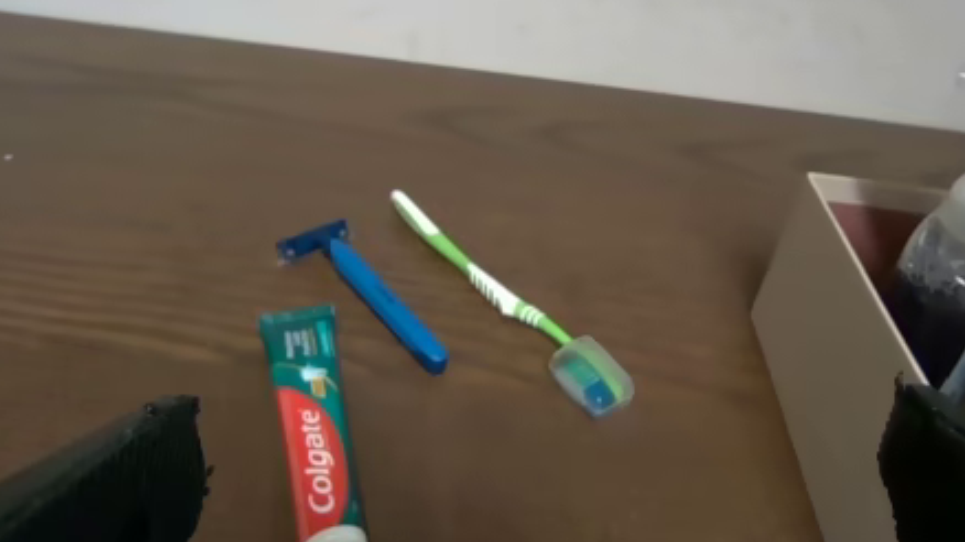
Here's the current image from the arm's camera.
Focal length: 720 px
> my fingertips and the toothpaste tube at column 296, row 331: how far apart (centimeters)? A rough figure will do. Leave out the unit.
25
> Would the gripper still be short of the green-and-white toothbrush at column 591, row 375 after advancing 30 centimetres in the direction it points?
no
> How much do the fingers need to go left or right to get in line with the green-and-white toothbrush at column 591, row 375 (centimeters)? A rough figure will do.
right: 3
